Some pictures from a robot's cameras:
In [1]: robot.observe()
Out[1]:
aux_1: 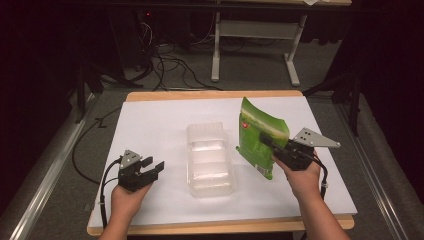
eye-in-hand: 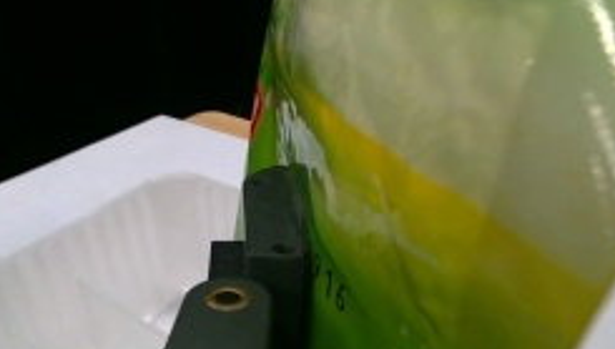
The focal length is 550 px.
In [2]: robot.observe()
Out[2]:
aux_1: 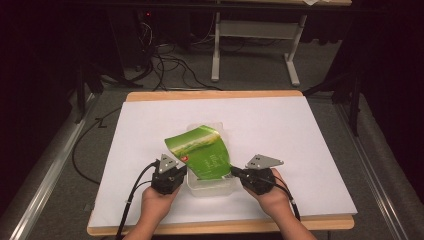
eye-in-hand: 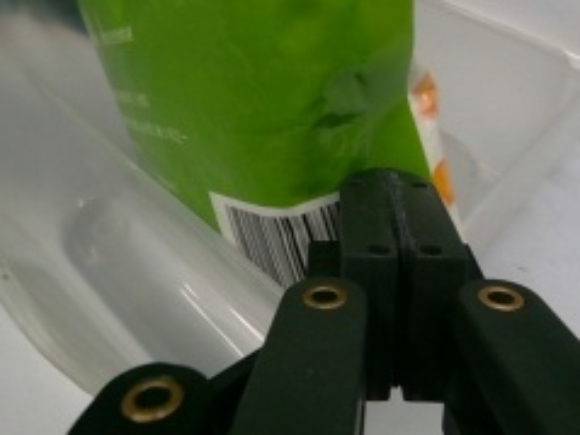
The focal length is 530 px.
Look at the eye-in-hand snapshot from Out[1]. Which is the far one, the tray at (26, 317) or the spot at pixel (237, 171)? The spot at pixel (237, 171) lies farther out.
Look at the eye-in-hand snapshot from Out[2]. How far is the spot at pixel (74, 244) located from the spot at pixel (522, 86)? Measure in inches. roughly 7.6 inches
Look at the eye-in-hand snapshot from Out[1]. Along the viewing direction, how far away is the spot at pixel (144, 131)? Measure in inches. Its depth is about 24.7 inches.
